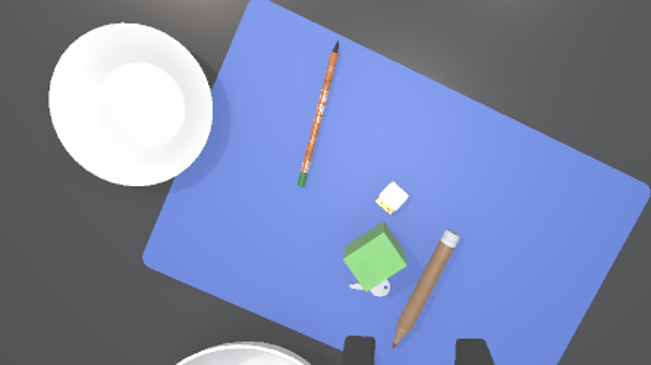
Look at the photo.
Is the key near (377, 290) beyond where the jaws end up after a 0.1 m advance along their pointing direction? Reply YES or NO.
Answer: YES
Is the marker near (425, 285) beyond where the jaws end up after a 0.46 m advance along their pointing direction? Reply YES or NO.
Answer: NO
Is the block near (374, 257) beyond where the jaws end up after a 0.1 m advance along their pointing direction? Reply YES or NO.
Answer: YES
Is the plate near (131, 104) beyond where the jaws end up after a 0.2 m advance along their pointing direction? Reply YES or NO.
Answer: YES
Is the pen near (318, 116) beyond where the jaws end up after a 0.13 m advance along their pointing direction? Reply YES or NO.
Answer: YES
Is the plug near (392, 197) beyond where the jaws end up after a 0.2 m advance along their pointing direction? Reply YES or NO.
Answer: YES
